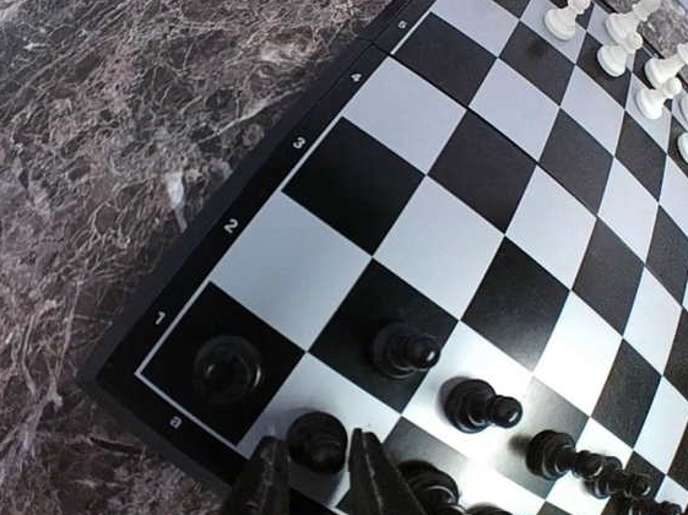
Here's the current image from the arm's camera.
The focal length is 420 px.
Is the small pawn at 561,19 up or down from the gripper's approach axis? up
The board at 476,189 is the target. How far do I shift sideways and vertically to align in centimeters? 5.0 to the right / 4.7 up
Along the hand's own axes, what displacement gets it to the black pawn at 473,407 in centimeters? 4.2 to the right / 0.2 up / 1.0 forward
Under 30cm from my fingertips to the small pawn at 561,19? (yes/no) yes
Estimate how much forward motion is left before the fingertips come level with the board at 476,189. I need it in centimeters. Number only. 5.7
